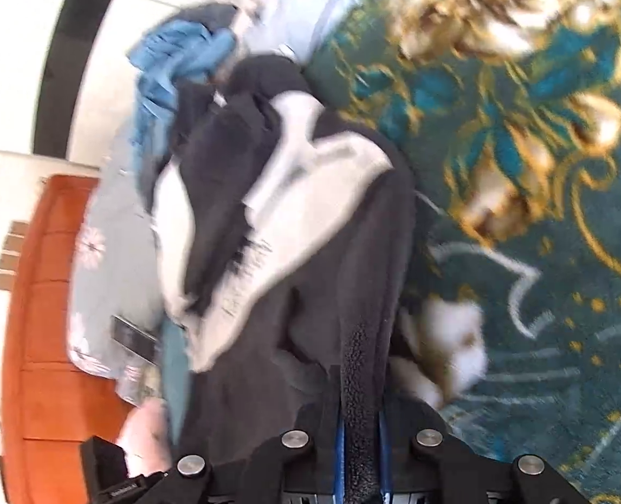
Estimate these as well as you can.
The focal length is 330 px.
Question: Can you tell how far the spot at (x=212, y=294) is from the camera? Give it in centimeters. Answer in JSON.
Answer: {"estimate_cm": 39.1}

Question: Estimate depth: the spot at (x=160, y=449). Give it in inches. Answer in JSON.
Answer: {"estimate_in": 22.3}

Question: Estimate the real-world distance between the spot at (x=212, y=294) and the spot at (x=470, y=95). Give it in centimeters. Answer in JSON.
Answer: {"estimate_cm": 34.1}

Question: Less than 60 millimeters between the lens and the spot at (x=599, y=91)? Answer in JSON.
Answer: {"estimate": false}

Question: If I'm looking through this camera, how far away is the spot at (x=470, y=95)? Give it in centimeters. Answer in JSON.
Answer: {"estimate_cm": 16.2}

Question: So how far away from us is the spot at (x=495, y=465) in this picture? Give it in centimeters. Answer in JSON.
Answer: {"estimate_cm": 5.9}

